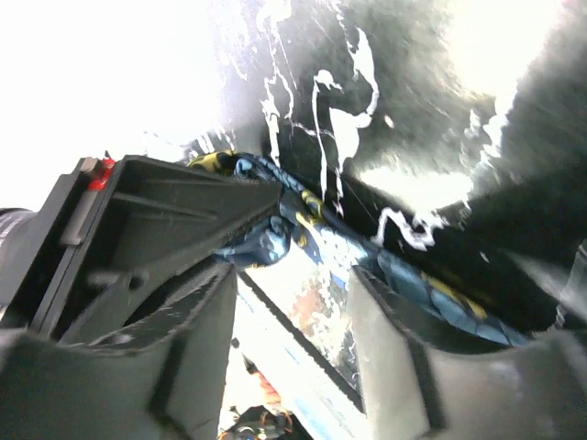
sensor-to-point at [64, 342] distance: 12.9 centimeters
the point at [266, 301] vs the point at [255, 26] closest: the point at [255, 26]
the point at [405, 400] depth estimate: 6.7 centimeters
the point at [406, 185] z distance from camera: 11.8 centimeters
the point at [566, 282] or the point at [132, 174] farther away: the point at [132, 174]
dist the point at [266, 301] to the point at [64, 342]: 27.6 centimeters
real distance the point at [406, 185] to the point at [566, 282]: 5.1 centimeters
